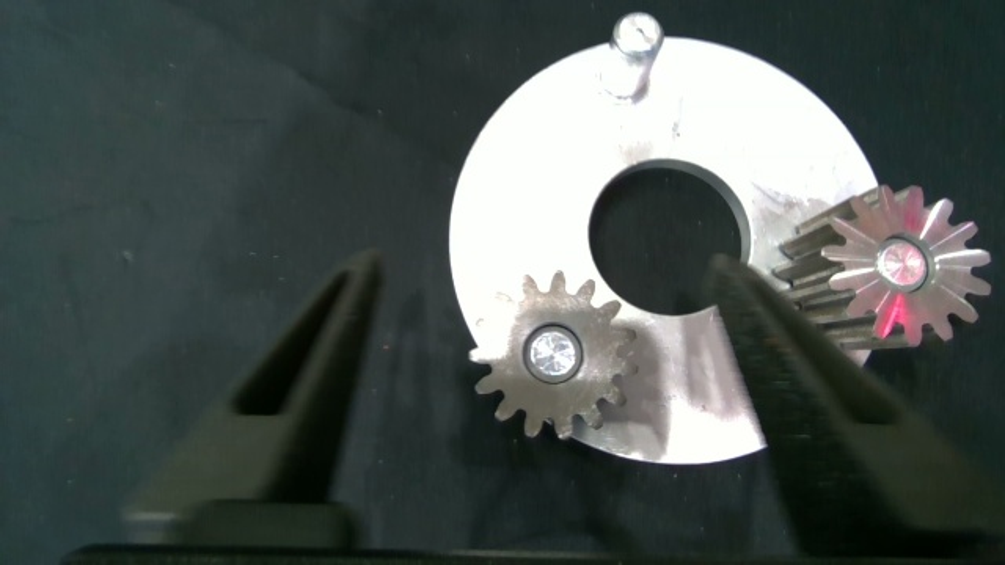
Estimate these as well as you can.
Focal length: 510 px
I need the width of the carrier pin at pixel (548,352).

1.5 cm

